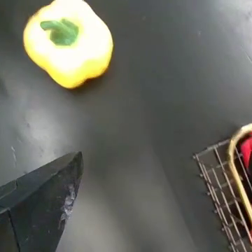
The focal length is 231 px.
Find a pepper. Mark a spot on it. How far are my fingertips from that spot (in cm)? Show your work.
Where the fingertips would meet: at (174, 165), depth ~ 10.9 cm
Pepper: at (69, 42), depth ~ 20.8 cm
Ahead = object depth - fingertip depth = 20.8 - 10.9 = 9.9 cm
Right of the fingertips ~ -8.6 cm
Down from the fingertips ~ -9.5 cm
Total distance = sqrt(ahead**2 + right**2 + down**2) = sqrt(9.9**2 + (-8.6)**2 + (-9.5)**2) = 16.2 cm
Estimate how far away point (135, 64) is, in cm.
29.0
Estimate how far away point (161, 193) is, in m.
0.28
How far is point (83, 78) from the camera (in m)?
0.22
